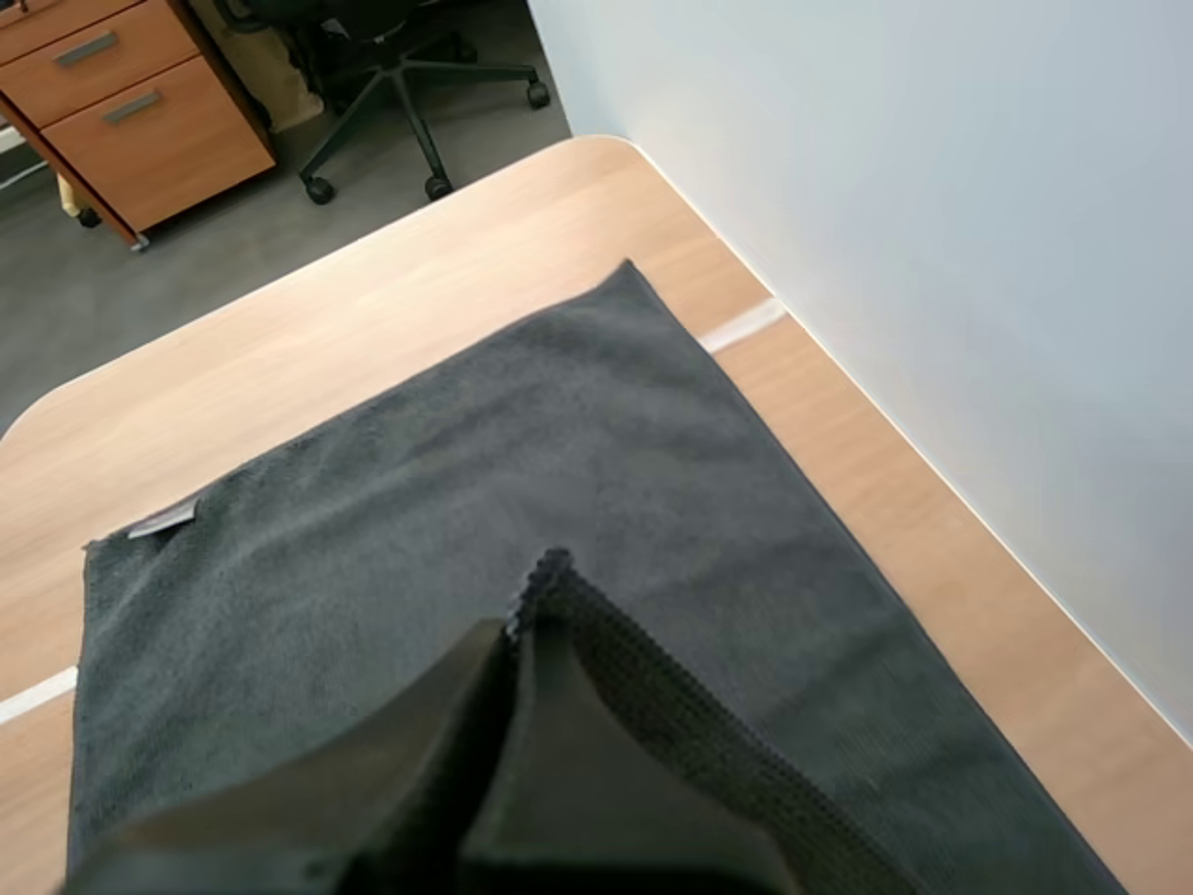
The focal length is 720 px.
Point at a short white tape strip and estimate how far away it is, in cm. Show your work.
Location: (768, 312)
Opposite edges: (705, 348), (781, 304)
Span in the image = sqrt((781 - 705)**2 + (348 - 304)**2) = 88 px
Actual span ~ 4.4 cm
Depth = focal length * actual span / span in the image = 720 * 4.4 / 88 = 36.0 cm
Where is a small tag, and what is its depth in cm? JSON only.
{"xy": [176, 513], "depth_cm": 36.8}
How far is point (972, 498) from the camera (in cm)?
27.6
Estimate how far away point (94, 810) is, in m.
0.301
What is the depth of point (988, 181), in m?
0.178
